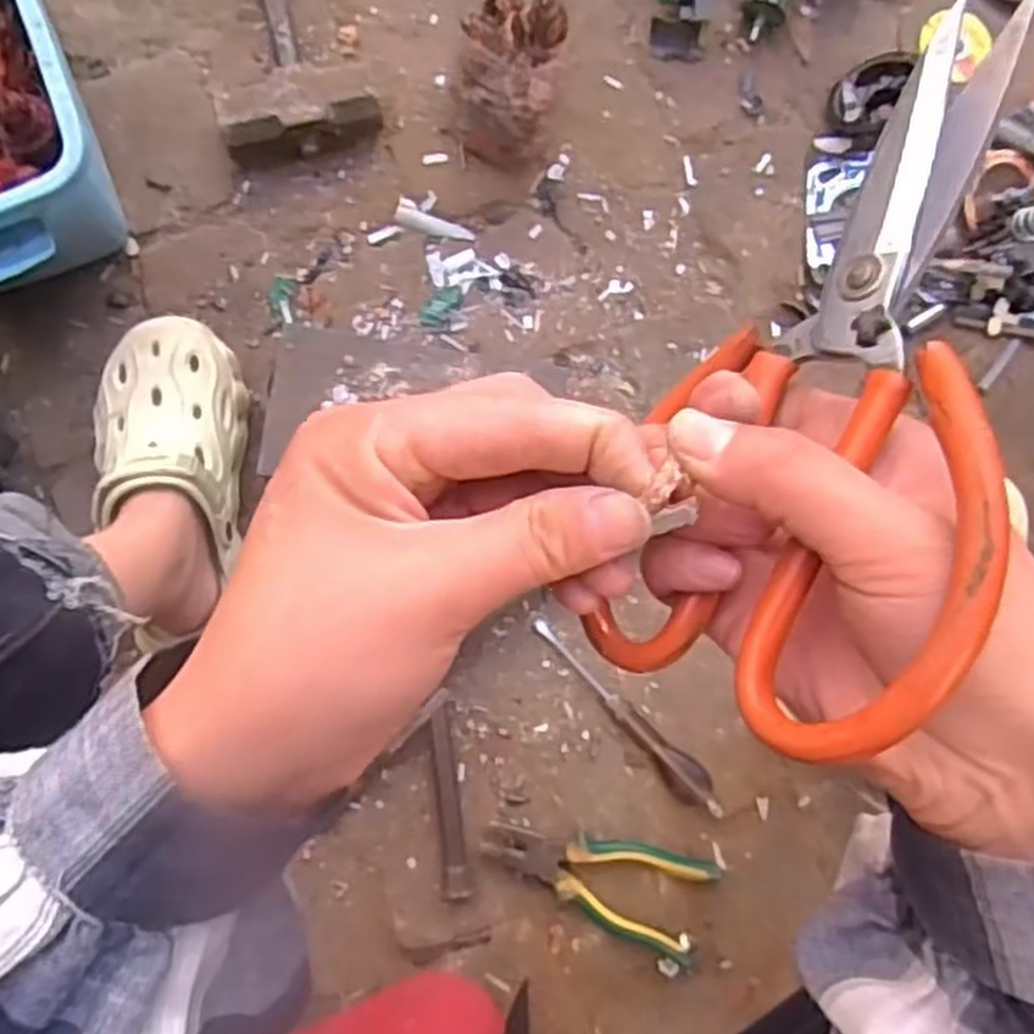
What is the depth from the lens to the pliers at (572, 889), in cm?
70.2
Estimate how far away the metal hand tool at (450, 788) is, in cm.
71.1
